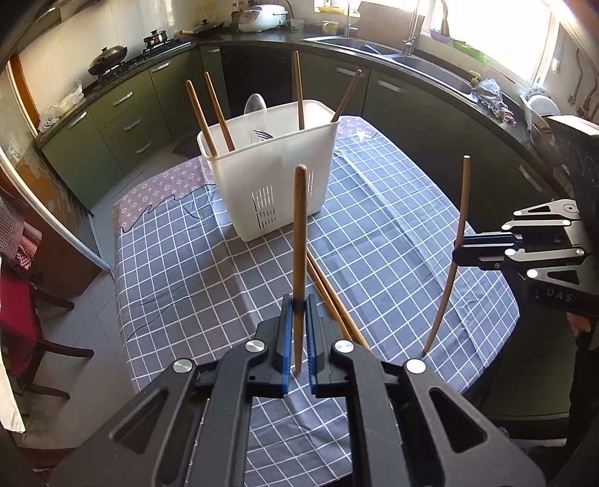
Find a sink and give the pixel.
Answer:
(431, 64)

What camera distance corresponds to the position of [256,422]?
208 millimetres

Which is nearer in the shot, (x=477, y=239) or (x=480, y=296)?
(x=477, y=239)

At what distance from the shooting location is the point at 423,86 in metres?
0.557

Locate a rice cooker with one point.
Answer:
(262, 16)

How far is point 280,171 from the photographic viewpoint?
0.772 feet

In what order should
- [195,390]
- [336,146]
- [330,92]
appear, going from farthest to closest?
[330,92] > [336,146] > [195,390]

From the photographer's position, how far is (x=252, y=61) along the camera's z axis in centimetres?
95.2

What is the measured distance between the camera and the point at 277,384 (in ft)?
0.221

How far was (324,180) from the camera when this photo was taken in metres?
0.288

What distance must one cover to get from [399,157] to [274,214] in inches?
12.17

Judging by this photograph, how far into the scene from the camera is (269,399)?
22.3cm

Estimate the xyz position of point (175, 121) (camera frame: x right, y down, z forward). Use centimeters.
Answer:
(-93.5, -95.4, 140.2)

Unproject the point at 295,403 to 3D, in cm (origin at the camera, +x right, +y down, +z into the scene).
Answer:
(-0.3, 18.2, 22.1)

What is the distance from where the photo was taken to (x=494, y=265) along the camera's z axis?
0.118 metres

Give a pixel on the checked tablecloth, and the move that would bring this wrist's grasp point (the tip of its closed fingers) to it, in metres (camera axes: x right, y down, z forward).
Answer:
(179, 269), offset (-0.171, 0.000, 0.173)

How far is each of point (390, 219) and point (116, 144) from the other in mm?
1728

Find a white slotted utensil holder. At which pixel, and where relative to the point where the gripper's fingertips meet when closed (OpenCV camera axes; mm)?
[269,176], offset (-29, -107, 103)

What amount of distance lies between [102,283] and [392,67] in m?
1.789

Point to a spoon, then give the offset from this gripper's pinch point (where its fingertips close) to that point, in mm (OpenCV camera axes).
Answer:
(255, 109), offset (-46, -185, 90)

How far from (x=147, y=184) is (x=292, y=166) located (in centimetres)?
34.7

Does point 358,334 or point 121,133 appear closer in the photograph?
point 358,334
